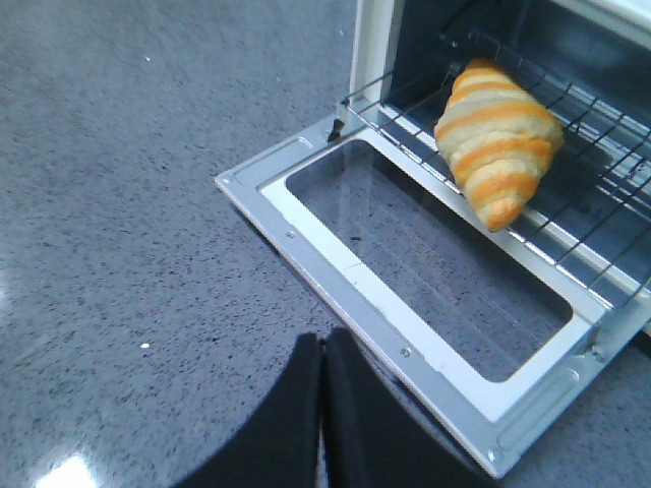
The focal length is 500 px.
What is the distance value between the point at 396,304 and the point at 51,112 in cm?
37.4

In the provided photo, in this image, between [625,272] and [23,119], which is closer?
[625,272]

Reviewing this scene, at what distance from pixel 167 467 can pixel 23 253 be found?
19.7cm

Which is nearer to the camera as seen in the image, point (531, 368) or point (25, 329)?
point (531, 368)

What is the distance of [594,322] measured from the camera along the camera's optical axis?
12.64 inches

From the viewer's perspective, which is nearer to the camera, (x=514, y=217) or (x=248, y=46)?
(x=514, y=217)

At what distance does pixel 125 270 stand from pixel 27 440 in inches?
4.83

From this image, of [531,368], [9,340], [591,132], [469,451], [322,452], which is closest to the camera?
[322,452]

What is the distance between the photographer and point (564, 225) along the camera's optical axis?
0.38 meters

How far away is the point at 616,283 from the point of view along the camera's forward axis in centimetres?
33.6

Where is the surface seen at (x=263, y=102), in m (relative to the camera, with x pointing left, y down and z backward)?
(0.065, -0.131, -0.497)

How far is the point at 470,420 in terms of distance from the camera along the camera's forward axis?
0.28 metres

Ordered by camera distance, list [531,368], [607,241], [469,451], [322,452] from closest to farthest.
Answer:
[322,452] → [469,451] → [531,368] → [607,241]

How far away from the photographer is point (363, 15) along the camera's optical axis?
0.39 m

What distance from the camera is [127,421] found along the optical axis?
0.993ft

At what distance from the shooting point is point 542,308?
0.37 metres

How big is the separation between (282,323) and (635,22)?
0.888ft

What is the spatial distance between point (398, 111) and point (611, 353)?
9.67 inches

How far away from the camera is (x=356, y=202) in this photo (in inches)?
16.58

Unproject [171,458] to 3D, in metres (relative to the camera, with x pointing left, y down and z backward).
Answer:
(0.092, 0.130, -0.292)

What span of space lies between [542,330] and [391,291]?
0.12 m

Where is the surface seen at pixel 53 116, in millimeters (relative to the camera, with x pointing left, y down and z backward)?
(257, -109, -468)

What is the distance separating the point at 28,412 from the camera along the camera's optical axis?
30.2 centimetres
